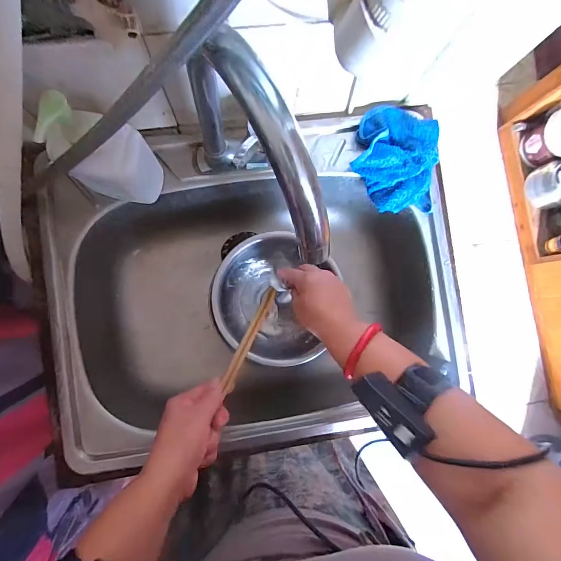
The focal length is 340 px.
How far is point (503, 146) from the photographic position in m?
1.220

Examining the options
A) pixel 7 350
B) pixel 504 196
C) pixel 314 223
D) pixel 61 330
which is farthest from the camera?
pixel 504 196

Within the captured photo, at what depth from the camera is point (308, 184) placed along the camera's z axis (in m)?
0.200

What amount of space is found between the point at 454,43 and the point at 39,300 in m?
1.453

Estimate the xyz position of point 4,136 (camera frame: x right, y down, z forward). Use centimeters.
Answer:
(-21.3, -11.1, 25.6)

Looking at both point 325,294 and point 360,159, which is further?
point 360,159

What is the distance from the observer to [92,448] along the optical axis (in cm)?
40.4

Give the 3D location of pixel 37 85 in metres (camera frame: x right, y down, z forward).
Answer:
(-0.252, -0.202, 0.345)

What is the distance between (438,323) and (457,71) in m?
1.189

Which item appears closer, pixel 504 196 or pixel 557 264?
pixel 557 264

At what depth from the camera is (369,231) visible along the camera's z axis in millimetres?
556

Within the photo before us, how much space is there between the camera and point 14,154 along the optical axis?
270mm

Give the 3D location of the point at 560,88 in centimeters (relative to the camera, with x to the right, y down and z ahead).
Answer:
(81.3, -55.7, 101.0)

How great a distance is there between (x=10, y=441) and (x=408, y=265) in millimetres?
611

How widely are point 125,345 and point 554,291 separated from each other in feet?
4.128

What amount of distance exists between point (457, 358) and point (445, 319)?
0.054m

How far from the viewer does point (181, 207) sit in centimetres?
55.3

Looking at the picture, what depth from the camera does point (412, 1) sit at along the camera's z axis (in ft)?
3.773

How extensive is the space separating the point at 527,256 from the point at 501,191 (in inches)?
10.12

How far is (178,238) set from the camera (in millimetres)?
564

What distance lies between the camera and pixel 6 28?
0.199 m

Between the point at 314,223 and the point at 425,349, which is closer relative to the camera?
the point at 314,223

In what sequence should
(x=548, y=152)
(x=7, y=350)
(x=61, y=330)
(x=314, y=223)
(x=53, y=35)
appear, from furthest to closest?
(x=548, y=152), (x=7, y=350), (x=61, y=330), (x=53, y=35), (x=314, y=223)
